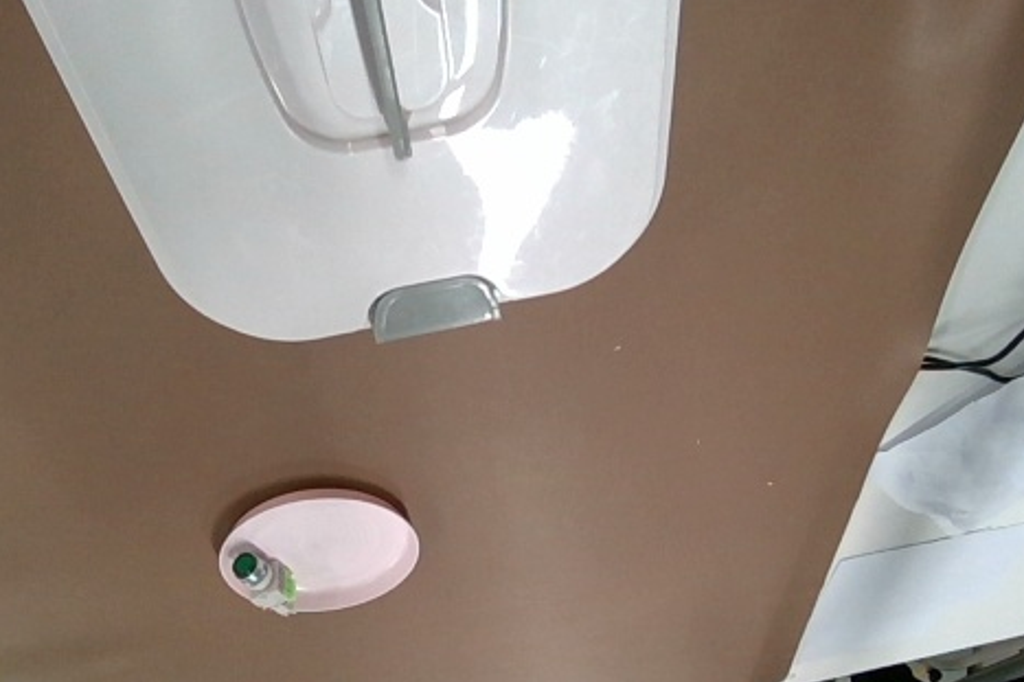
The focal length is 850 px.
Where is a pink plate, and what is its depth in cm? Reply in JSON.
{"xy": [345, 542], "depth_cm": 80.2}
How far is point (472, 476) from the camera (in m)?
0.783
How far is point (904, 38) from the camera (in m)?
0.532
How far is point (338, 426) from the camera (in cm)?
69.6
